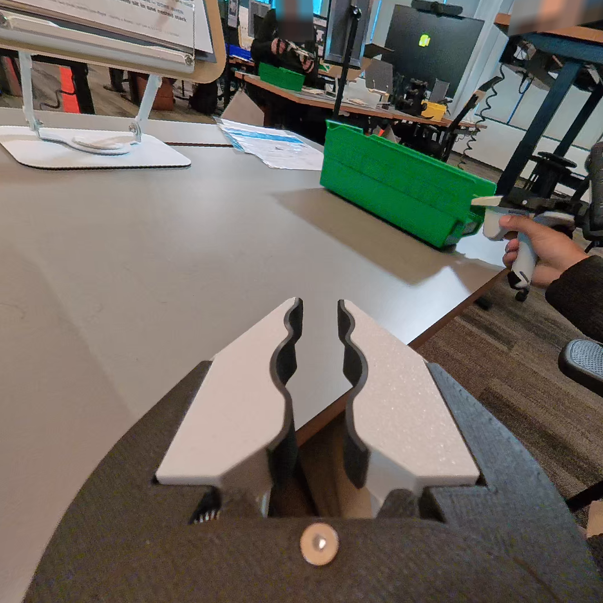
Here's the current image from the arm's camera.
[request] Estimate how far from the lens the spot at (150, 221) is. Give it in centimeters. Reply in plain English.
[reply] The spot at (150, 221) is at a depth of 38.9 centimeters.
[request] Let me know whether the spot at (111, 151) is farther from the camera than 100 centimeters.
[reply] No
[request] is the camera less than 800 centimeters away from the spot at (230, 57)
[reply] Yes
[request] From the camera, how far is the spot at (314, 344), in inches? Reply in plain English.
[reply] The distance between the lens and the spot at (314, 344) is 10.6 inches.
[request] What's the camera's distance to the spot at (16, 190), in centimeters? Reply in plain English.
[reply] The spot at (16, 190) is at a depth of 38.5 centimeters.
